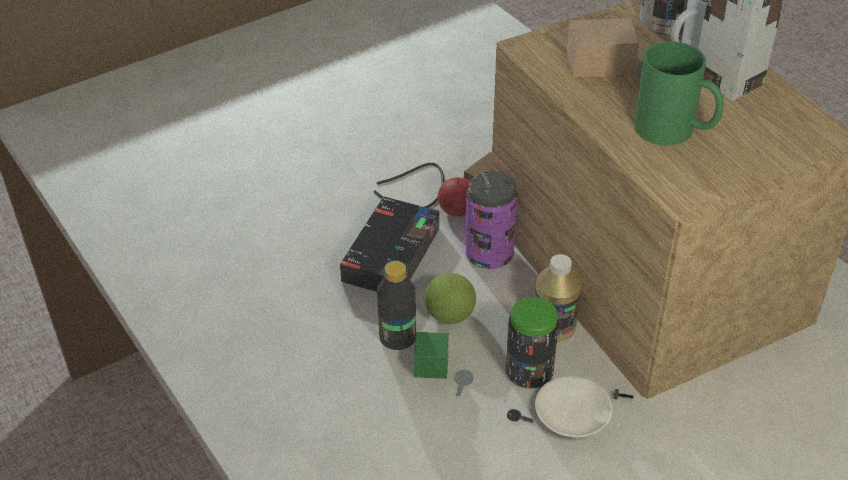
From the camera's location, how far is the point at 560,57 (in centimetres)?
165.0

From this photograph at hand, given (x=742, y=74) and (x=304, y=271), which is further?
(x=304, y=271)

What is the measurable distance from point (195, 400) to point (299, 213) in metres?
0.412

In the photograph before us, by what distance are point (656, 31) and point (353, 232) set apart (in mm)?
577

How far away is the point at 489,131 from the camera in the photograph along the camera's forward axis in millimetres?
2071

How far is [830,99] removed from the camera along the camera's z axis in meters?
3.400

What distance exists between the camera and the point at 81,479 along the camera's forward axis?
8.015ft

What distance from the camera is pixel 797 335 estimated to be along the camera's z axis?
170.7 centimetres

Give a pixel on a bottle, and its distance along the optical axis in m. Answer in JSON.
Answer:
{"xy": [396, 308], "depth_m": 1.632}

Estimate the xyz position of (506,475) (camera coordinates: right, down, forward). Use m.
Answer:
(0.110, 0.314, 1.531)

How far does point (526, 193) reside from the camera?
1.748 meters

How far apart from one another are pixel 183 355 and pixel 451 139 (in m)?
0.647

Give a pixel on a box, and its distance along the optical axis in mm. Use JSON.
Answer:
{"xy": [602, 47], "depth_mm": 1580}

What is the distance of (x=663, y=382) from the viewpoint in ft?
5.295

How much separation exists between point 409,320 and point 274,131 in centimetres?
57.8

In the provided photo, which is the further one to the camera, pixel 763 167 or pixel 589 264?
pixel 589 264

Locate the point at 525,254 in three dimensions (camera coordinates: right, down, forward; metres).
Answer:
(0.161, 0.023, 1.825)

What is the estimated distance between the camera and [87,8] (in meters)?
2.112
